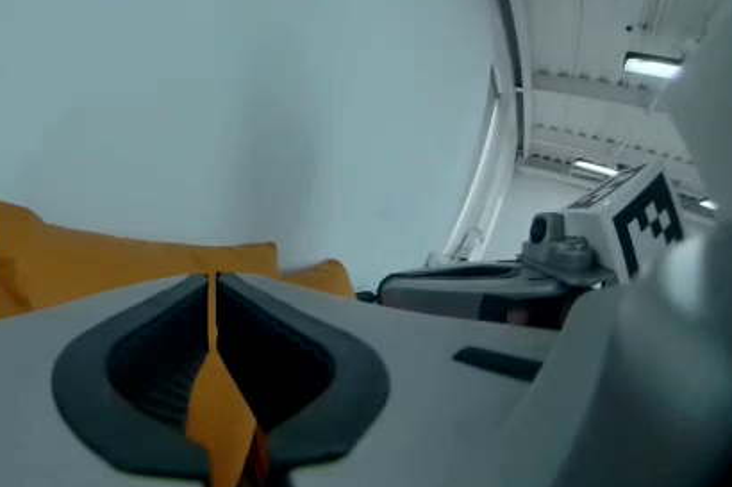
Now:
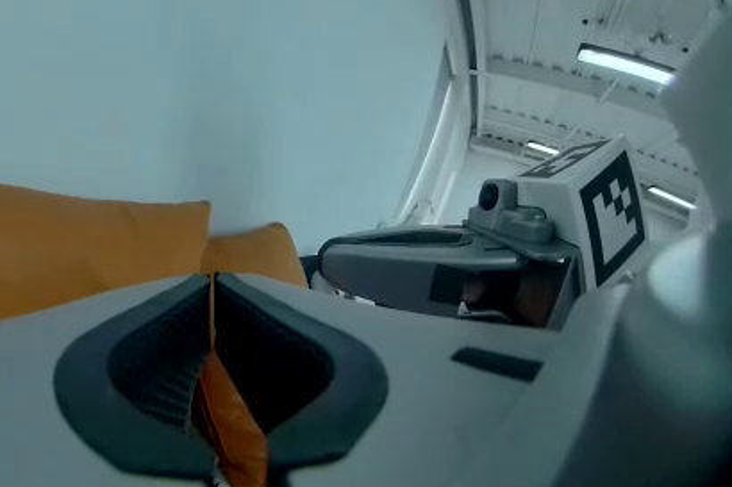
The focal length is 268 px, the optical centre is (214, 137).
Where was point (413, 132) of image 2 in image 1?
[463, 158]
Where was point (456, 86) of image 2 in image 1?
[502, 105]
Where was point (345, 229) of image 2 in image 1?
[402, 264]
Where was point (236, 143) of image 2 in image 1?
[296, 178]
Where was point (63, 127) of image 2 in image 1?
[124, 164]
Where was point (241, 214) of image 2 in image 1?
[297, 252]
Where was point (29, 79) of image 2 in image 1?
[90, 114]
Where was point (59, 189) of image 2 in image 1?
[117, 228]
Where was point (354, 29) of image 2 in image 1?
[407, 54]
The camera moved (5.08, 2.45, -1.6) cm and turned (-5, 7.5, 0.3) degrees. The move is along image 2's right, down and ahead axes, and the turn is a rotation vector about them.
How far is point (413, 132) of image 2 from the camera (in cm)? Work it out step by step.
Match in image 1: (463, 158)
Lens distortion: too large to triangulate
Depth ≈ 137.0 cm
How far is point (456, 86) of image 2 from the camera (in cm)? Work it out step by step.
Match in image 1: (502, 105)
Lens distortion: too large to triangulate
Depth ≈ 250.7 cm
